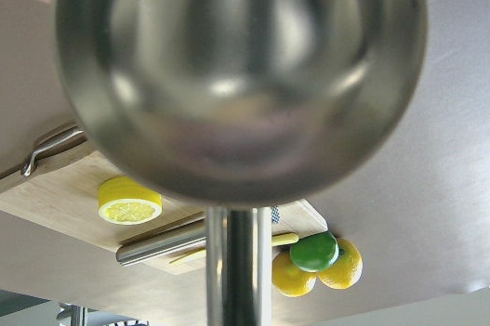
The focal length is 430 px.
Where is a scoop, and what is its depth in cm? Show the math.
Location: (242, 46)
Opposite edges: (68, 96), (410, 96)
Size in the image = 410 - 68 = 342 px
Real size ≈ 10.2 cm
Depth = focal length × real size / size in the image = 430 × 10.2 / 342 = 12.8 cm
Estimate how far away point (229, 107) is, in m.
0.12
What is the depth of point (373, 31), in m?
0.12
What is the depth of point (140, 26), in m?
0.12
